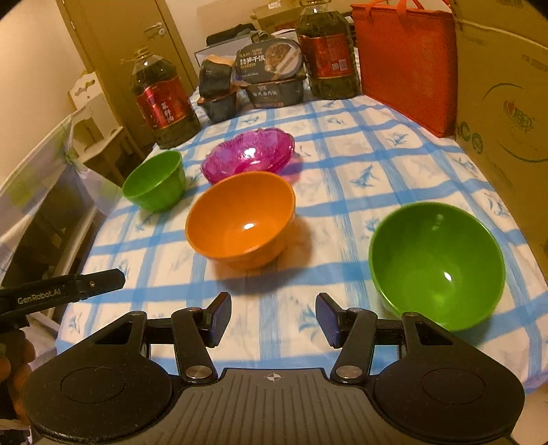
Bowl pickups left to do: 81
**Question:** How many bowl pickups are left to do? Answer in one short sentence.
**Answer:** There are 81 bowl pickups left to do.

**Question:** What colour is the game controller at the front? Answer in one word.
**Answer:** Black

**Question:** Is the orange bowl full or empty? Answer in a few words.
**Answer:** It looks empty.

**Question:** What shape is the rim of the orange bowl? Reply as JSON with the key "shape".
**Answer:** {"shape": "round"}

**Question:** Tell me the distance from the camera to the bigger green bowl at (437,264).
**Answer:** It's 26.6 cm away.

